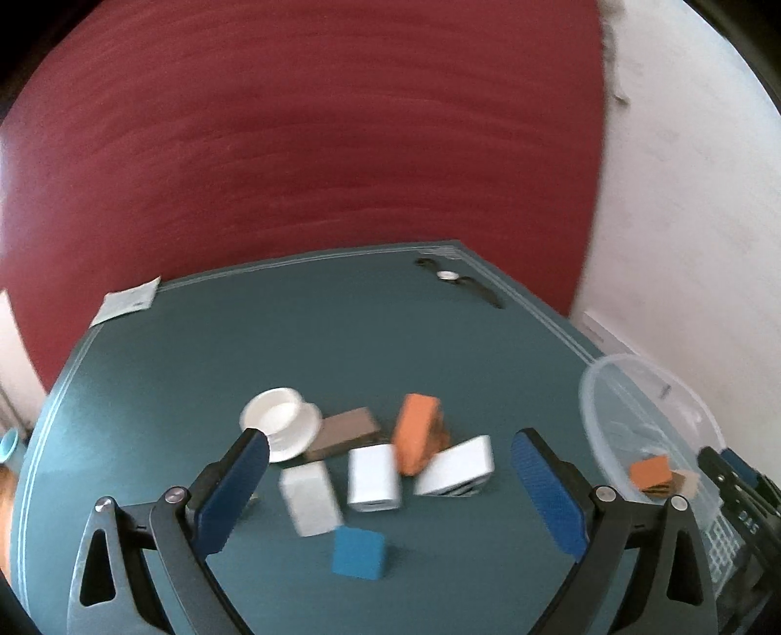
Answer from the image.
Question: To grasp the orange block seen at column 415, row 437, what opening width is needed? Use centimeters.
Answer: 4.2 centimeters

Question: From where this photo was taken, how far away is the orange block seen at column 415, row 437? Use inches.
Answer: 8.2 inches

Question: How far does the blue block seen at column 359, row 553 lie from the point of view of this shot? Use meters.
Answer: 0.148 meters

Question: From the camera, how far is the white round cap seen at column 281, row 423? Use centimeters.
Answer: 21.2 centimeters

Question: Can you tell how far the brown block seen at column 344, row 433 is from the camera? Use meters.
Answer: 0.222 meters

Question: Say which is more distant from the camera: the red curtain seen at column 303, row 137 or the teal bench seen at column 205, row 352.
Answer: the red curtain

